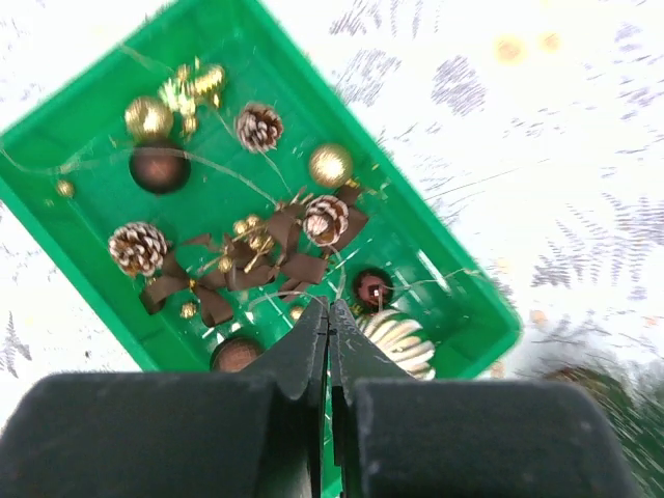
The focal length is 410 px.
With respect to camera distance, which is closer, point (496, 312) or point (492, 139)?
point (496, 312)

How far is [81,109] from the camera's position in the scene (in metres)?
0.32

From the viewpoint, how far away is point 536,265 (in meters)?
0.38

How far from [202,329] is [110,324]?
8.0 cm

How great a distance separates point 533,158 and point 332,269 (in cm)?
21.6

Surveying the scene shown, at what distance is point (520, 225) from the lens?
0.38m

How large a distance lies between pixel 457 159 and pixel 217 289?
0.25m

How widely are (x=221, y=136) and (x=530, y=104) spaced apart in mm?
290

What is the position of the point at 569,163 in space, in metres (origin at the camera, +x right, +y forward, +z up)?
(0.223, 0.379, 0.085)

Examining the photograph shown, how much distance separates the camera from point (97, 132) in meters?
0.35

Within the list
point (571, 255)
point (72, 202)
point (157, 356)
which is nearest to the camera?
point (157, 356)

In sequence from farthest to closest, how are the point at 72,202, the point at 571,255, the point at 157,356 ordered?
the point at 571,255
the point at 72,202
the point at 157,356

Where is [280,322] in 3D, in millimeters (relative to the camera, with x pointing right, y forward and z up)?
(-47, 363, -62)

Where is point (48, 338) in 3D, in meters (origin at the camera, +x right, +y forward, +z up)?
(-0.255, 0.358, -0.077)

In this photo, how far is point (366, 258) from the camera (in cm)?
36.8

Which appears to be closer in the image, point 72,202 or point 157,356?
point 157,356

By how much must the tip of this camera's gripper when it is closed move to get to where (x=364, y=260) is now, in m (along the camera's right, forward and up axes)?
(0.030, 0.219, 0.012)

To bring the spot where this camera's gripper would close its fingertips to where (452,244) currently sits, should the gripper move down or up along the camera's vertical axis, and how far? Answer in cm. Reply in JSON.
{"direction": "up", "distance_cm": 2.6}

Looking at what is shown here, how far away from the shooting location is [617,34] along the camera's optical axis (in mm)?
384

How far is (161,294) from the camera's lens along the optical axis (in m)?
0.34

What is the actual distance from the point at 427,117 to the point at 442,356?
0.22 metres

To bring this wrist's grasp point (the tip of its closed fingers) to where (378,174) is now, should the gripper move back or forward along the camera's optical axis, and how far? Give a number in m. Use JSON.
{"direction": "forward", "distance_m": 0.173}

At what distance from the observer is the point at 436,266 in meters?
0.36

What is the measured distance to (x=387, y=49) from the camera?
37.5 centimetres

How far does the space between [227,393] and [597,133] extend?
451 millimetres

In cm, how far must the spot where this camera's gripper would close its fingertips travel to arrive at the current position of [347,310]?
2.5
